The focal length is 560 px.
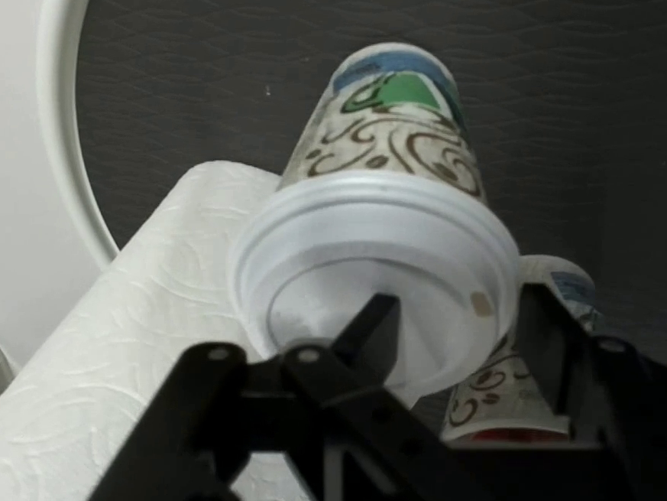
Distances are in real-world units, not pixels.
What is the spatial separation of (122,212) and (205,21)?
0.14 meters

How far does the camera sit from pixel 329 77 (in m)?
0.26

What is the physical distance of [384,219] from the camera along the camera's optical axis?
13.3cm

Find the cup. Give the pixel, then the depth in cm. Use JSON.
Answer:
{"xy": [394, 130], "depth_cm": 15.7}

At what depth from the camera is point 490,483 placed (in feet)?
0.25

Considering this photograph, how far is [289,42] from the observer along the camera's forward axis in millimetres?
253

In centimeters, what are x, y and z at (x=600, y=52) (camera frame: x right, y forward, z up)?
(10.5, 21.8, 7.7)

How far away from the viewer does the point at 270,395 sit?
0.11 metres

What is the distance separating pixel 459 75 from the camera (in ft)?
0.79

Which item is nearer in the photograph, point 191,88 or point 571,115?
point 571,115

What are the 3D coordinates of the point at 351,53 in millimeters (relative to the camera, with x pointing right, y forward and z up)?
(8, 247, 87)

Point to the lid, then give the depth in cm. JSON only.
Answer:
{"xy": [377, 219], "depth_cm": 13.3}

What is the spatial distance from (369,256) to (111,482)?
0.244 feet

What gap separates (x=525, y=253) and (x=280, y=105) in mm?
146

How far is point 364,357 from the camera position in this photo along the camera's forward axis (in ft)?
0.40

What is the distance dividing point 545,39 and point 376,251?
14.0 cm

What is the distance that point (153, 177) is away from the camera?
0.33m

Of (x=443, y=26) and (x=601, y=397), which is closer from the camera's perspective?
(x=601, y=397)

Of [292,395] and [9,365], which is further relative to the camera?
[9,365]
